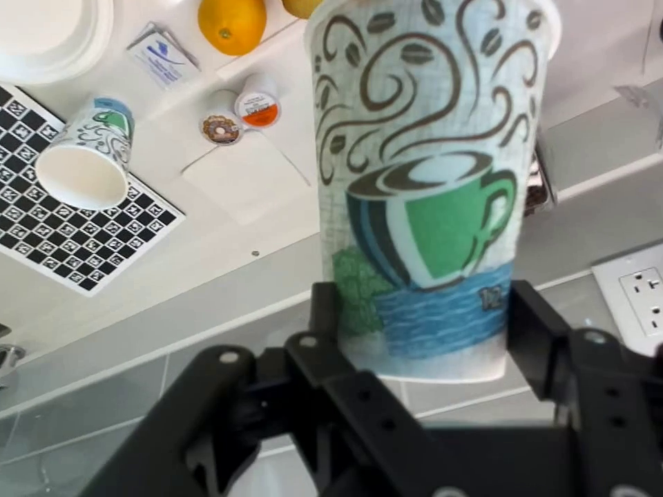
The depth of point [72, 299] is 894mm.
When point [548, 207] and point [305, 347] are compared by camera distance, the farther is point [548, 207].
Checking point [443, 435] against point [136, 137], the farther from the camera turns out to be point [136, 137].
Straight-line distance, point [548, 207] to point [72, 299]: 783mm.
